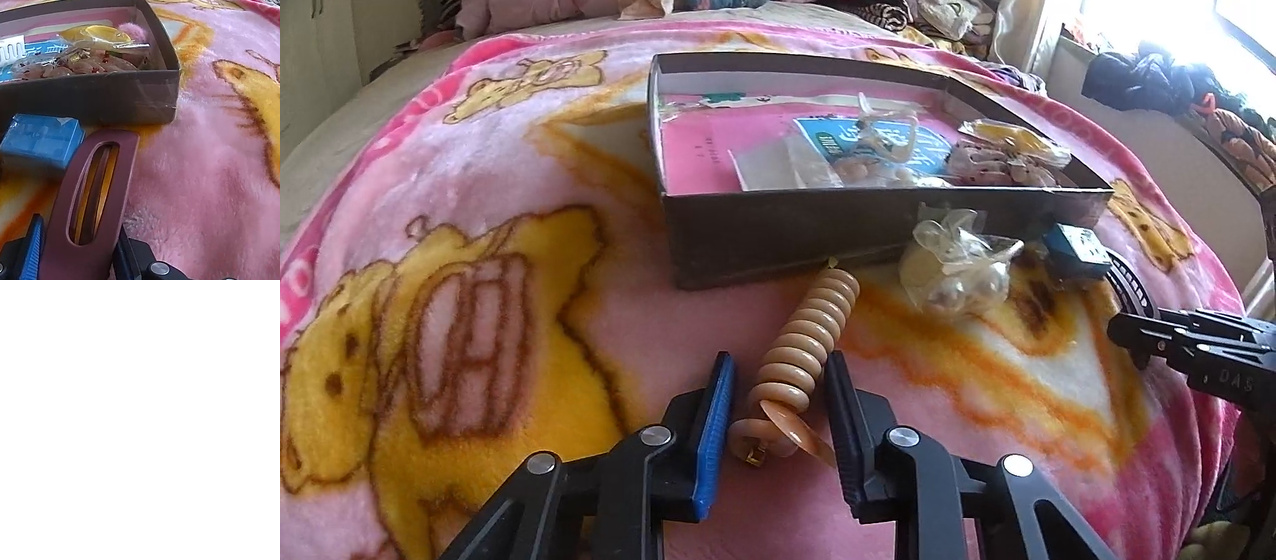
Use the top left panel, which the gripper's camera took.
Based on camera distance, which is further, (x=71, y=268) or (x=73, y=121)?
(x=73, y=121)

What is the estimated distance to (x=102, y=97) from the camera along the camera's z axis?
142 mm

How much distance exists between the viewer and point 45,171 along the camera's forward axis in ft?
0.408

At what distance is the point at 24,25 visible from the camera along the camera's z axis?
297 millimetres

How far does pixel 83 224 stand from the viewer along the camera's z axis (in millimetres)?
103

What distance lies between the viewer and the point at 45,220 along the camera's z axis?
0.383ft

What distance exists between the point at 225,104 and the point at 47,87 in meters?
0.124

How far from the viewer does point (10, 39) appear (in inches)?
7.91

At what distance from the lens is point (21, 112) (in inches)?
5.58

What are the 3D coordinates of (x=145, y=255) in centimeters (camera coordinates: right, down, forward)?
(0.4, 4.4, 8.8)

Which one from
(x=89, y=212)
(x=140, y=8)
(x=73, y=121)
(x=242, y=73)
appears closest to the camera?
(x=89, y=212)

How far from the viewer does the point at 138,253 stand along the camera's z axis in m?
0.088

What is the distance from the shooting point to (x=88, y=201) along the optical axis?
0.111 meters

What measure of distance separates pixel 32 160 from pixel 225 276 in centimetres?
11.5

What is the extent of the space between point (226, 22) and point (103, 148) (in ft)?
1.046

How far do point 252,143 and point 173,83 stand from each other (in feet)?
0.212

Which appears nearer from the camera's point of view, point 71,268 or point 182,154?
point 71,268

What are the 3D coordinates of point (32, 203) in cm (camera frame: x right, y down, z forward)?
(-5.9, 3.6, 12.3)

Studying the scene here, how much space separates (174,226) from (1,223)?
9.4 centimetres

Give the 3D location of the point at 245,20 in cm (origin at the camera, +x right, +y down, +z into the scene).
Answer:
(19.5, -20.4, 35.9)

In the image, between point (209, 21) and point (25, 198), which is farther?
point (209, 21)

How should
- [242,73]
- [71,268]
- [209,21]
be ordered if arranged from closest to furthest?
[71,268], [242,73], [209,21]

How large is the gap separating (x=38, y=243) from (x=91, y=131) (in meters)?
0.083
